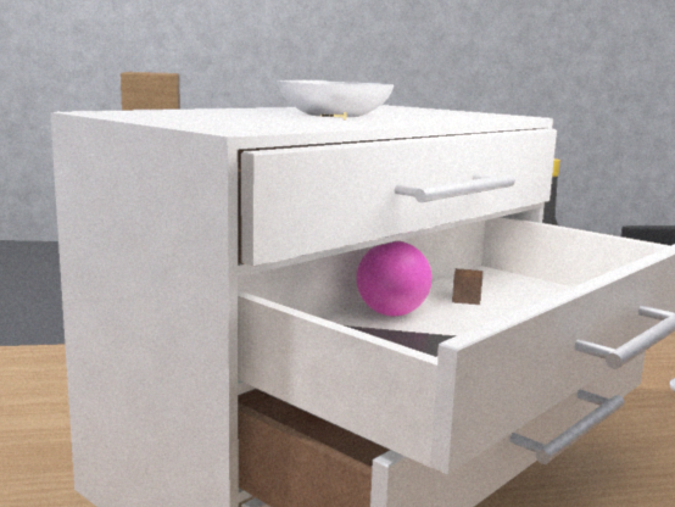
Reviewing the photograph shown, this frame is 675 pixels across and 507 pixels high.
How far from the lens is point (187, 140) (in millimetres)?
500

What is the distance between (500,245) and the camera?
0.823m

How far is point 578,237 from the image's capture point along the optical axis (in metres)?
0.758

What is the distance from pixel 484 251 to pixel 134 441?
43.0cm

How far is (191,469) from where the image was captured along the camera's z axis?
1.840ft

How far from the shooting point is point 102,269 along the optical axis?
60.3 centimetres

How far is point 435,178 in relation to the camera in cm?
62.5

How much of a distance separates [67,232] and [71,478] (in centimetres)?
25.3

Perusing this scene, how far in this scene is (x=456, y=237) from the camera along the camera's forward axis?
0.794m

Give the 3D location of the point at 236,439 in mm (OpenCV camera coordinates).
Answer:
(-71, 131, 527)

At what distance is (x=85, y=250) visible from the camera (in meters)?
0.617

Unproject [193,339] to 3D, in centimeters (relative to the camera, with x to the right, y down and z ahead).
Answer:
(-10.2, 6.1, 53.2)

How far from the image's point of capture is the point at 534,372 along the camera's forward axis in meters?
0.463

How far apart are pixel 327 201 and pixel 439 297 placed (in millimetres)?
229

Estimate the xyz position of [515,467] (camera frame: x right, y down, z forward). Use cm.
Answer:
(13.6, 16.3, 56.7)

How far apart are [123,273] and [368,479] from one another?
256mm

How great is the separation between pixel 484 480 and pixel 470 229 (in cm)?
34.1
